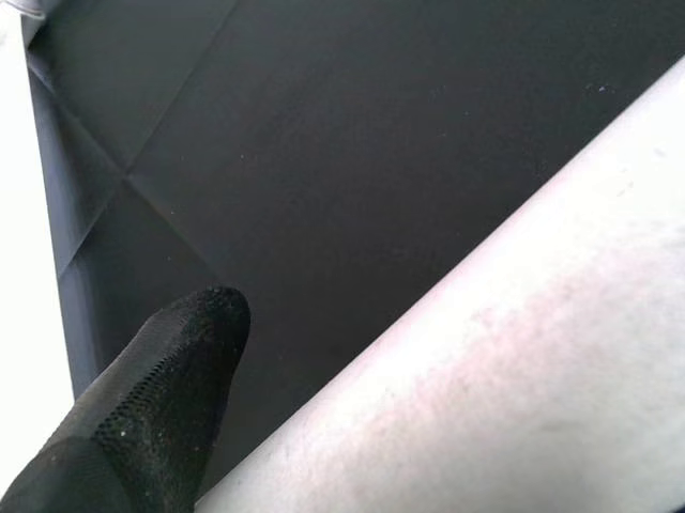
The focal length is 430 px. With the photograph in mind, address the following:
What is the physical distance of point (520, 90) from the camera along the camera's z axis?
6.58 inches

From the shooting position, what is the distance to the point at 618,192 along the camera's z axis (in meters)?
0.06

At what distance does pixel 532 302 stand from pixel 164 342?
59 mm

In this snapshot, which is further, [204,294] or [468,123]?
[468,123]

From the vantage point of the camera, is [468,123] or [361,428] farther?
[468,123]

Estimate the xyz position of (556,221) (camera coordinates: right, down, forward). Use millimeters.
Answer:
(34, -5, 69)

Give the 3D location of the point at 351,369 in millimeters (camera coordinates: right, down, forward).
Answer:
(2, 22, 80)

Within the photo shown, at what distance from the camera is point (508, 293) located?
0.224ft

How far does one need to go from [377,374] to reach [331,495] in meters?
0.02

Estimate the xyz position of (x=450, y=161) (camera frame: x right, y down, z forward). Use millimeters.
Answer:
(44, -36, 176)

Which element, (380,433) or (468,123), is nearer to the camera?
(380,433)

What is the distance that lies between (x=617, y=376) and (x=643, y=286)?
0.01m

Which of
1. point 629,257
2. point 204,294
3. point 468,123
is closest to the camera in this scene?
point 629,257

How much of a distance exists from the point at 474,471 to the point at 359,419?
0.02m

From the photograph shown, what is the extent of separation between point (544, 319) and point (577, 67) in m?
0.13

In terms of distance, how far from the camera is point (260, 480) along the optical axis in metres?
0.07

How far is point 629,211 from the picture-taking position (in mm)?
62

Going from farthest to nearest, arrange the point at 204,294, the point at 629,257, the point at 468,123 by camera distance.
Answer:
the point at 468,123, the point at 204,294, the point at 629,257

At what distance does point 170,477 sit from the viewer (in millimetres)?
61

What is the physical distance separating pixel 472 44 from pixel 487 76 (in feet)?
0.06

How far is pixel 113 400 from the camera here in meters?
0.06

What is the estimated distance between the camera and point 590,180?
0.224ft

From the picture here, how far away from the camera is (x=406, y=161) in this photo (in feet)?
0.61
